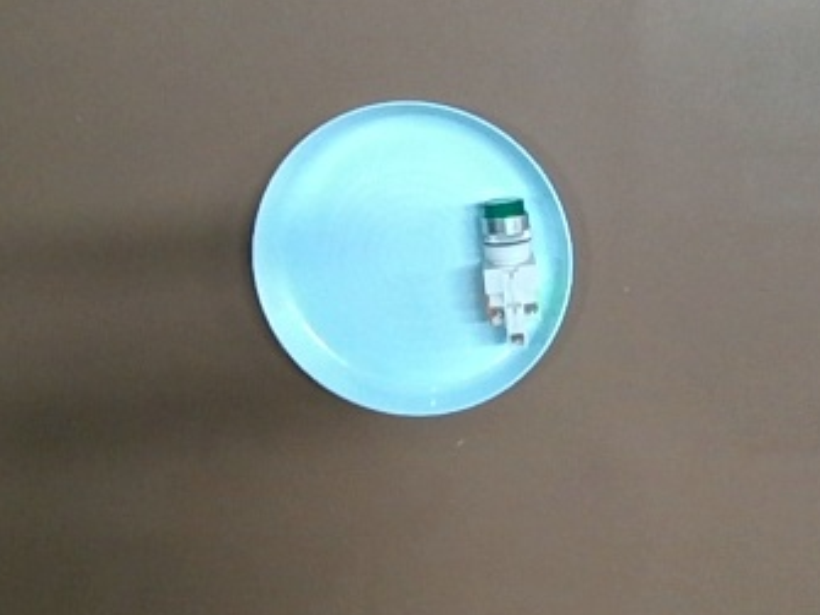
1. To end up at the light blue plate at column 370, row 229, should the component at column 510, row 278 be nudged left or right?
left
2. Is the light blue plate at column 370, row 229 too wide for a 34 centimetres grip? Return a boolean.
false
